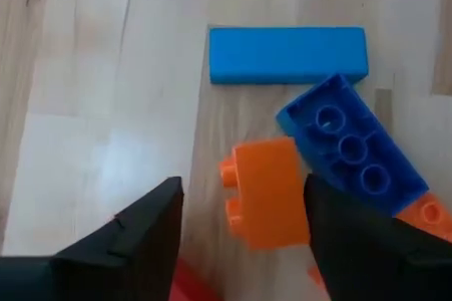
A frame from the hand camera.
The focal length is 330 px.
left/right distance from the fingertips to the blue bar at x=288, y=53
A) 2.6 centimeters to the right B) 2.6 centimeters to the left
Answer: A)
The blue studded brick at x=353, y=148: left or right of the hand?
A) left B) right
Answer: B)
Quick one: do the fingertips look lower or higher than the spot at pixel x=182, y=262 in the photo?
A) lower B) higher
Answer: B)
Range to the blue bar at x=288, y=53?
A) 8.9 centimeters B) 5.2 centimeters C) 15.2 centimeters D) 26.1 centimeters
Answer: C)
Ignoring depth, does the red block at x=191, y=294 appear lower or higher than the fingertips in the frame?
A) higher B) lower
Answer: B)
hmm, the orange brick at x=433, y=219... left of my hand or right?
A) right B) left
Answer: A)
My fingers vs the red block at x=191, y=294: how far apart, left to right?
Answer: 1.7 centimeters to the left
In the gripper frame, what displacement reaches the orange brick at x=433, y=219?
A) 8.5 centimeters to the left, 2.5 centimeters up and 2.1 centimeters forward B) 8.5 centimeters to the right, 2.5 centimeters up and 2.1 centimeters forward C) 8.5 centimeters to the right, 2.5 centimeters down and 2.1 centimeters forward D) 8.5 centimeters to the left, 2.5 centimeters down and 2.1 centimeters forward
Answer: C)
